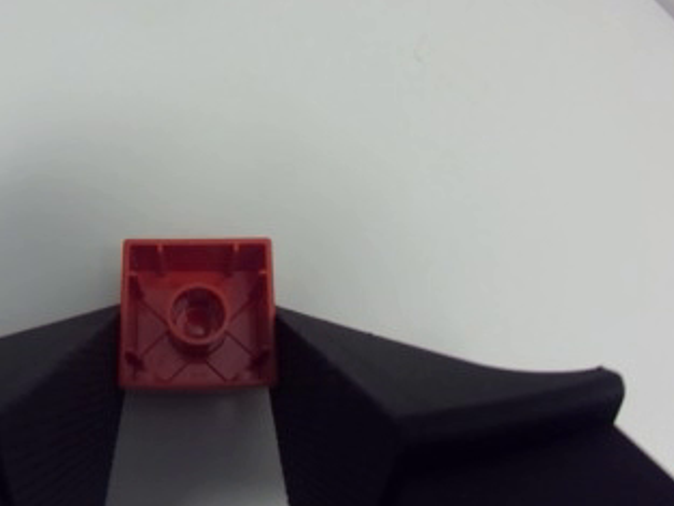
the red single-stud brick at column 197, row 319 z distance from camera:
10.5 cm
pixel column 18, row 216 camera depth:
11.0 cm
pixel column 134, row 401 depth (from camera):
10.5 cm
deeper object, pixel column 93, row 298 vs pixel column 261, row 121:
Pixel column 261, row 121
straight-line distance pixel column 93, row 298 to the red single-stud brick at column 197, row 319:
2.9 cm
camera depth of pixel column 349, row 315:
12.8 cm
pixel column 132, row 130 depth estimate:
12.9 cm
pixel column 128, row 171 distance to camera:
12.4 cm
